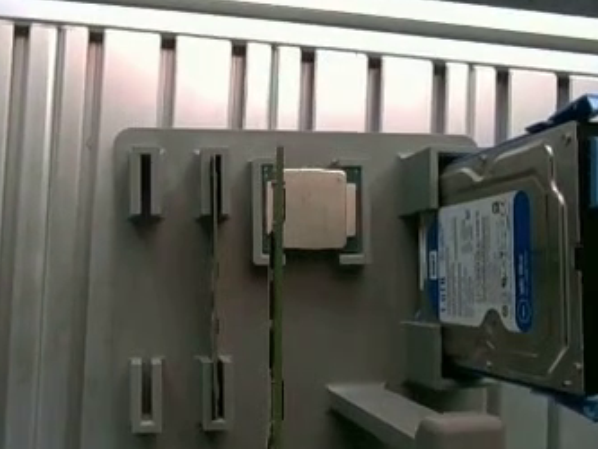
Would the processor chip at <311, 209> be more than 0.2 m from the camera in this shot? yep
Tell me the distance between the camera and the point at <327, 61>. 0.415 m
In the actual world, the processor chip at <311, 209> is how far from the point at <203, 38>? 0.115 m
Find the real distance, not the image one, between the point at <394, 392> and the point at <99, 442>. 0.165 m
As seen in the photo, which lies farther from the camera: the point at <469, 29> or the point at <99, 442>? the point at <469, 29>
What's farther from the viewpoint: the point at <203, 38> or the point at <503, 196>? the point at <203, 38>
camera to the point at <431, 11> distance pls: 0.432 m
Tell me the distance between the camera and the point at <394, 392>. 0.400 m
